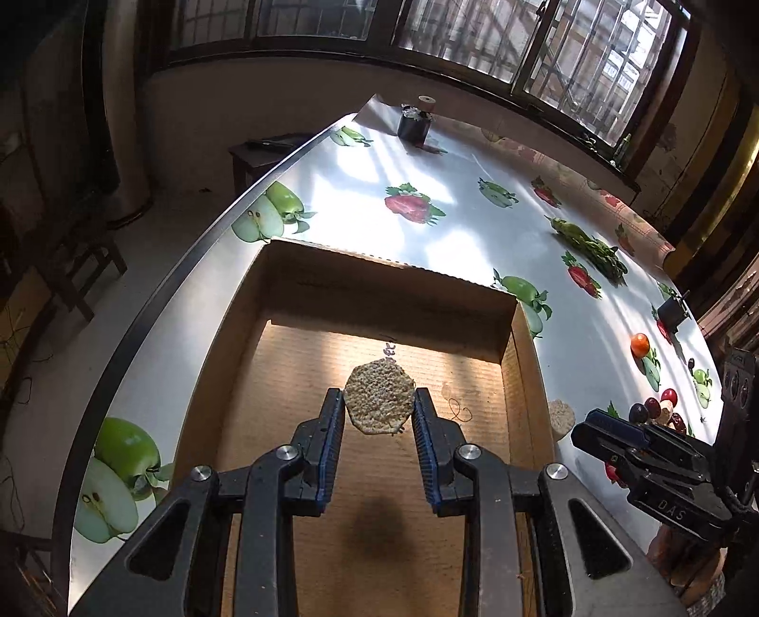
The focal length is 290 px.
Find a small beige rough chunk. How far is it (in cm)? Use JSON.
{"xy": [378, 393], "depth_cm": 11.8}
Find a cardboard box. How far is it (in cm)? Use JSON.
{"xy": [309, 313], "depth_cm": 21.0}
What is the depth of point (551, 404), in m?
0.184
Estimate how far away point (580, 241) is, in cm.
38.8
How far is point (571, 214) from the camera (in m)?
0.493
